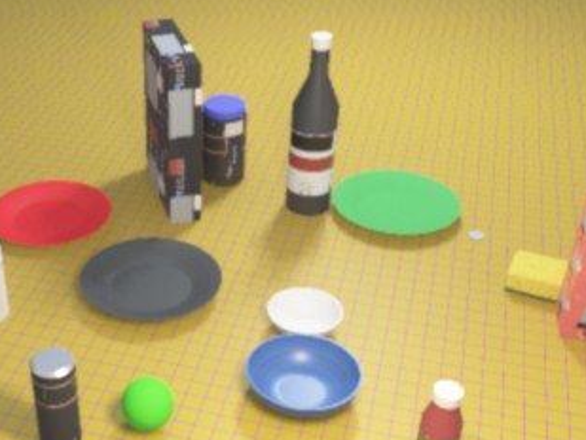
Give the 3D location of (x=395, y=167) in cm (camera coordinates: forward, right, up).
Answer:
(174.9, 18.1, 9.4)

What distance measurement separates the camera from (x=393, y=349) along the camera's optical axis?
1307mm

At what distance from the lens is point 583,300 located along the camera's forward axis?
1322 mm

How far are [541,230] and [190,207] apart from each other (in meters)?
0.57

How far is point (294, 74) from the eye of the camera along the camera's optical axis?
6.851 ft

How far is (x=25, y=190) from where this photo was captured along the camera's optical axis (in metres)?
1.58

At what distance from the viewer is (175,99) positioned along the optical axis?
142.8cm

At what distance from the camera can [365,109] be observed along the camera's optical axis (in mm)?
1954

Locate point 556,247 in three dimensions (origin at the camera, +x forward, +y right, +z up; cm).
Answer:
(155.2, 40.8, -4.5)

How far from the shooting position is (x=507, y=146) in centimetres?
183.8

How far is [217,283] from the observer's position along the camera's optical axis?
1375 mm
